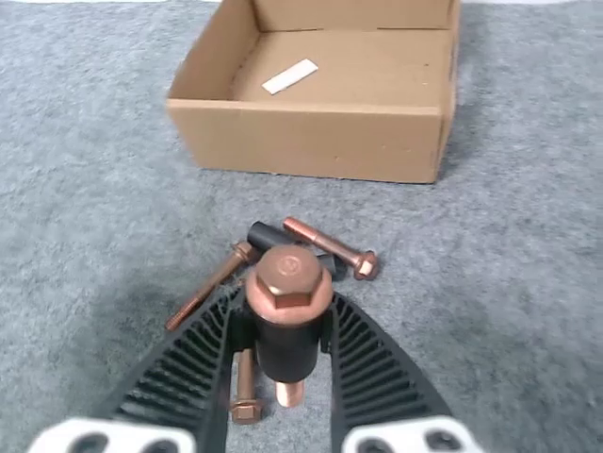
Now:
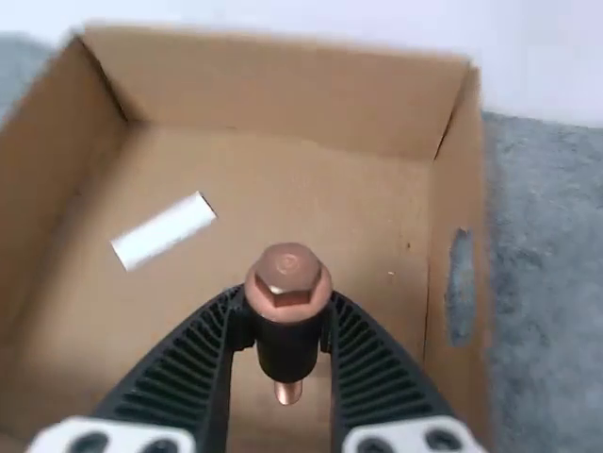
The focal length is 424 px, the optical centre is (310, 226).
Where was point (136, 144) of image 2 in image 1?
[267, 43]
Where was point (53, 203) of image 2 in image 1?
[233, 63]
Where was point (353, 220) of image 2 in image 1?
[398, 62]
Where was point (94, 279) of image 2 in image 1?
[256, 102]
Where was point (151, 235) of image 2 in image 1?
[283, 81]
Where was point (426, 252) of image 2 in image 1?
[442, 70]
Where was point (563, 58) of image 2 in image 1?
out of view
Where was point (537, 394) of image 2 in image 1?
[505, 124]
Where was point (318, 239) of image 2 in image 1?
[378, 73]
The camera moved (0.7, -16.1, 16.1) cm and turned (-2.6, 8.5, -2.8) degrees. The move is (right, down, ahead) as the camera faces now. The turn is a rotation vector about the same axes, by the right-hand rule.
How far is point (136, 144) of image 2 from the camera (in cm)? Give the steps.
Match in image 1: (267, 43)
Lens distortion: small
With the camera's turn undone = (267, 43) rotated by (2.6, -8.5, 2.8) degrees = (210, 11)
Parallax in y = 11 - 144 = -133 px
Pixels from centre = 11 - 226 = -215 px
Depth = (focal length · move down - pixels from centre · move ahead) / parallax = (424 · (-16.1) - (-215) · 16.1) / (-133) = (-6826.4 - (-3461.5)) / (-133) = -3364.9 / (-133) = 25.3 cm
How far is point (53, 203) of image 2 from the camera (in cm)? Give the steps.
Match in image 1: (233, 63)
Lens distortion: small
With the camera's turn undone = (233, 63) rotated by (2.6, -8.5, 2.8) degrees = (173, 28)
Parallax in y = 28 - 203 = -175 px
Pixels from centre = 28 - 226 = -198 px
Depth = (focal length · move down - pixels from centre · move ahead) / parallax = (424 · (-16.1) - (-198) · 16.1) / (-175) = (-6826.4 - (-3187.8)) / (-175) = -3638.6 / (-175) = 20.8 cm
